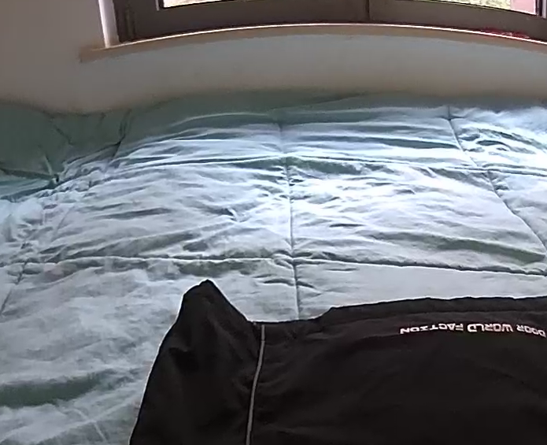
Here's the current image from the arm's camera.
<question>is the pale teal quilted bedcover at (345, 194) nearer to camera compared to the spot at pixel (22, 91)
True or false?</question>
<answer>True.</answer>
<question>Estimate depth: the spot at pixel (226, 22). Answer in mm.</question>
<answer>About 1217 mm.</answer>
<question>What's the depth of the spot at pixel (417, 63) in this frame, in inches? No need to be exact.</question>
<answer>About 45 in.</answer>
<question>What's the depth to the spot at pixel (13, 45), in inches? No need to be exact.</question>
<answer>About 43 in.</answer>
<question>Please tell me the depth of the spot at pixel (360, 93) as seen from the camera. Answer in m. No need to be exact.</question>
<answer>About 1.18 m.</answer>
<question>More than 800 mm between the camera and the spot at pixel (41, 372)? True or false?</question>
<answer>False.</answer>
